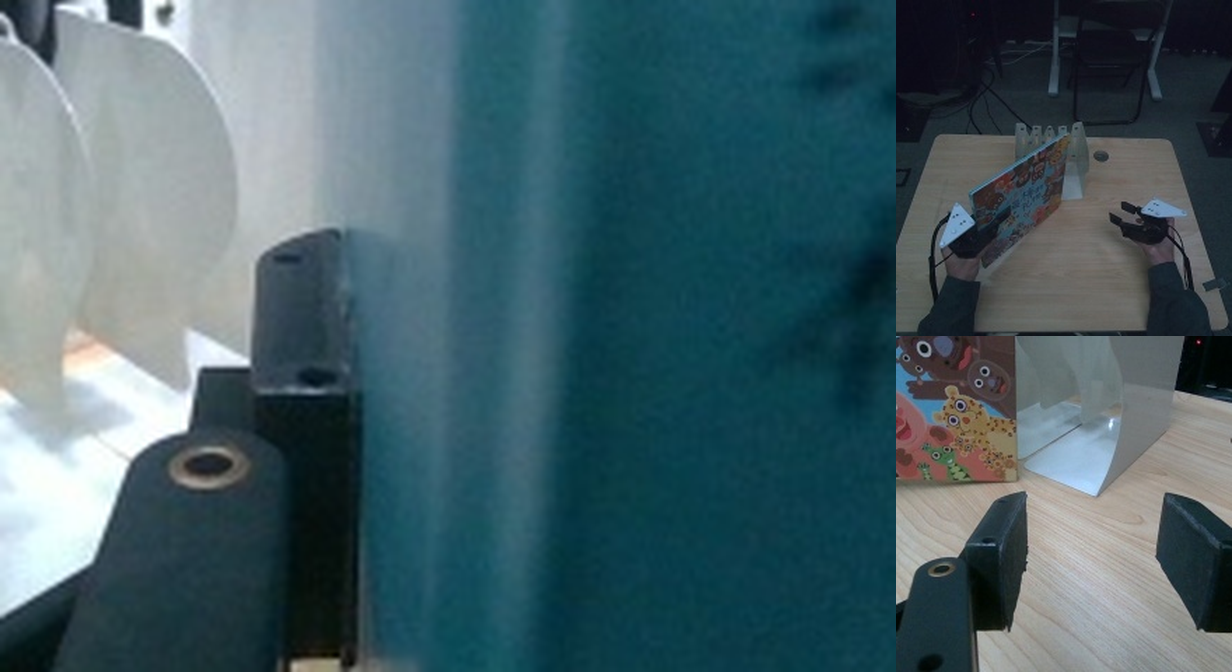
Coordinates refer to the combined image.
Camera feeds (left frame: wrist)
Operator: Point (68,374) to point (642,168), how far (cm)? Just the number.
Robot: 40.1
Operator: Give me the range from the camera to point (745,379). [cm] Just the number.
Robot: 4.4
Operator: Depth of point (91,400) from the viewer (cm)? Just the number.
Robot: 38.7
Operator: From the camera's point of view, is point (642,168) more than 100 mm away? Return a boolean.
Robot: False
